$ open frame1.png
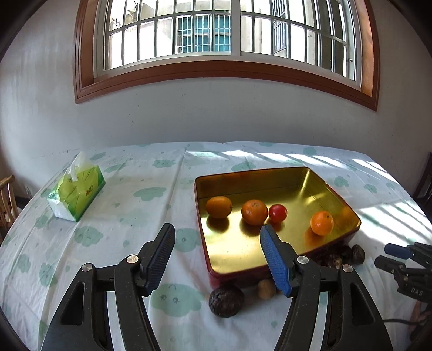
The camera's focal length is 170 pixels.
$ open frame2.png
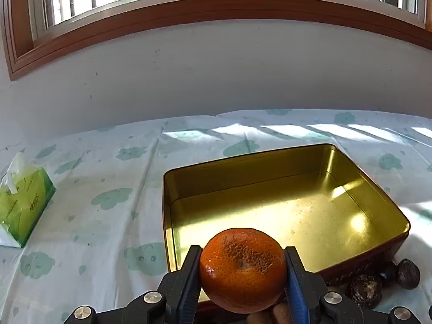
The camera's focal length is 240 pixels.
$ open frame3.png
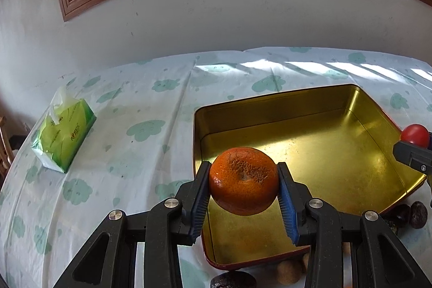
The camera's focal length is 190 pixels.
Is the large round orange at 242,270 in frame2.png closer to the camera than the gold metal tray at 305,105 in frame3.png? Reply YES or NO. YES
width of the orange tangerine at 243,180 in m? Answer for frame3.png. 0.04 m
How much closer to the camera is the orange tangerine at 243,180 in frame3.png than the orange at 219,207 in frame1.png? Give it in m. 0.16 m
